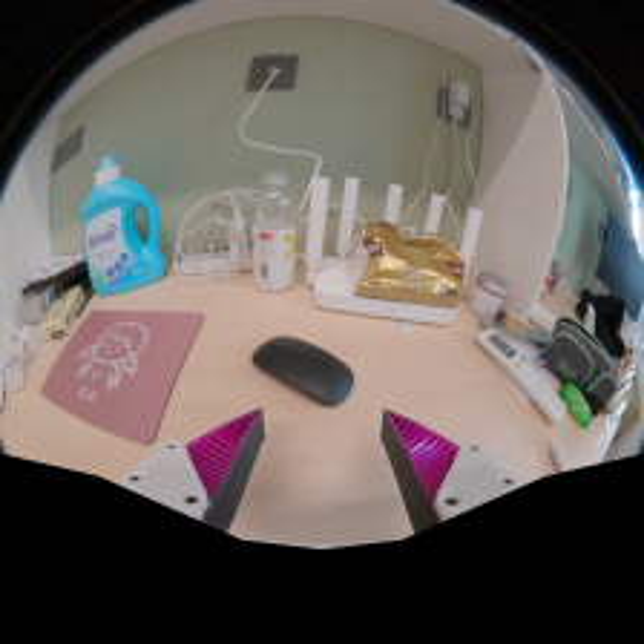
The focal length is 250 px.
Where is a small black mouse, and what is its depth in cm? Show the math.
Location: (306, 366)
Opposite edges: (266, 345), (349, 391)
Size in pixels = √((349 − 266)² + (391 − 345)²) = 95 px
Real size ≈ 9.9 cm
Distance from the camera = focal length × real size / size in pixels = 250 × 9.9 / 95 = 26.1 cm
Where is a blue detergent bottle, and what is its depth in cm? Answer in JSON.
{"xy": [116, 257], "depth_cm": 32.4}
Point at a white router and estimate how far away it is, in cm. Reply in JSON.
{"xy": [334, 280], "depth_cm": 37.4}
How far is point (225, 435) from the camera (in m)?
0.114
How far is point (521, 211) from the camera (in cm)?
31.1
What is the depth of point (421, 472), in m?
0.082
